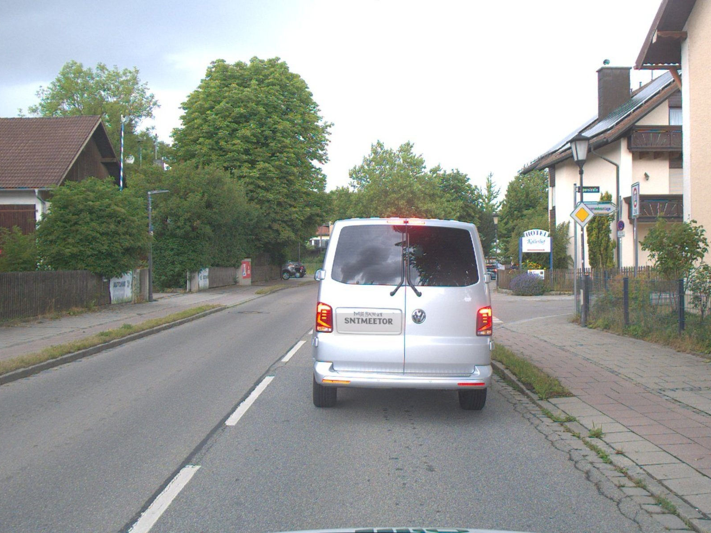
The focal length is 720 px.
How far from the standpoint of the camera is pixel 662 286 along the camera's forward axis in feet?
47.2

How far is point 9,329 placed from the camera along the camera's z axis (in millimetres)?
15201

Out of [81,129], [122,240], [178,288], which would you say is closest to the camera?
[122,240]

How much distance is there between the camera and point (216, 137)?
45407 mm

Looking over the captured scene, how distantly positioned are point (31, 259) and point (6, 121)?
23049 millimetres

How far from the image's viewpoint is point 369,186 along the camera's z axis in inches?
3142

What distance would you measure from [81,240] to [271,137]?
2683 cm

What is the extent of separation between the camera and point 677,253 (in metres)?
13.0

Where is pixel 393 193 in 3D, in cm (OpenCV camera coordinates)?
(414, -760, 7803)

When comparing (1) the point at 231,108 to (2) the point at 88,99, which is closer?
(2) the point at 88,99

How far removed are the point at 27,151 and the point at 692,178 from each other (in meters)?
32.5

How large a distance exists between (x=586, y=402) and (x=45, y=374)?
709cm

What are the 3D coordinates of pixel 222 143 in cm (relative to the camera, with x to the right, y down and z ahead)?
(-809, -713, 4383)

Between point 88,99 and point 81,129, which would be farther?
point 88,99

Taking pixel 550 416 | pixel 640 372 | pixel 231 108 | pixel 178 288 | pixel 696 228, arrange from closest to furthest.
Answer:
pixel 550 416, pixel 640 372, pixel 696 228, pixel 178 288, pixel 231 108

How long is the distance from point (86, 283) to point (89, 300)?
52 cm

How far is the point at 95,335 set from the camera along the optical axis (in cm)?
1379

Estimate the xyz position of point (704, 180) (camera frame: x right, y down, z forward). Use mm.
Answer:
(8056, -1888, 16345)

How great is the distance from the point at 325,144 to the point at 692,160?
34899mm

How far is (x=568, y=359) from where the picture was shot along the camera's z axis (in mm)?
10698

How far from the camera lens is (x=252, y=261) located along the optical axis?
45.6m

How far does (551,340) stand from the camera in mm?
13389

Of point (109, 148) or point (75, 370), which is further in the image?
point (109, 148)
